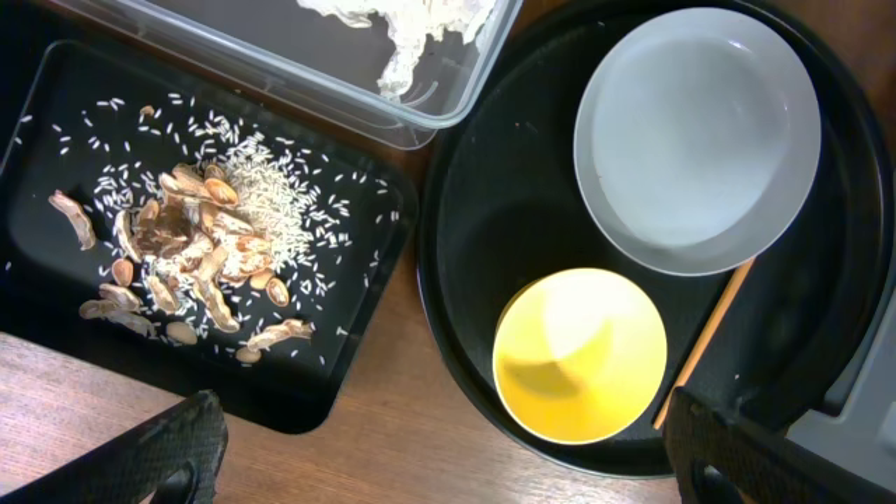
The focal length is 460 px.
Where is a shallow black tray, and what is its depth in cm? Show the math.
Location: (277, 392)
Edges: (125, 373), (244, 99)
Apparent span = sqrt((244 - 125)^2 + (373 - 99)^2) = 299 px
Physical span: about 19.5 cm
Depth = focal length * physical span / apparent span = 460 * 19.5 / 299 = 30.0 cm
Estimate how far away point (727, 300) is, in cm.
35.5
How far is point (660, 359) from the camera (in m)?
0.30
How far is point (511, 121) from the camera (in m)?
0.33
